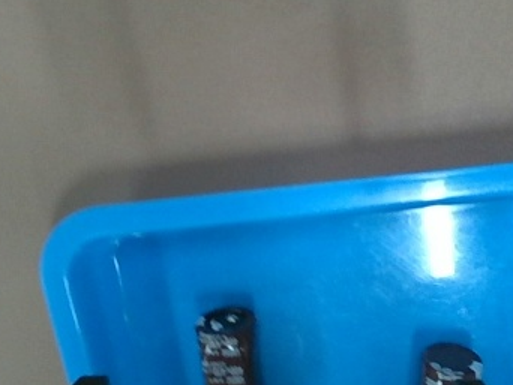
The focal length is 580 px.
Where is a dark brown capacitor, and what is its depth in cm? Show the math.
Pixel: (225, 330)
Opposite edges: (205, 376), (255, 372)
Size in the image = sqrt((255 - 205)^2 + (376 - 372)^2) = 50 px
Real size ≈ 2.5 cm
Distance = focal length * real size / size in the image = 580 * 2.5 / 50 = 29.0 cm
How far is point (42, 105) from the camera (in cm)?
27.9
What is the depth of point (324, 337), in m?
0.304
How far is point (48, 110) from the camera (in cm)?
28.0
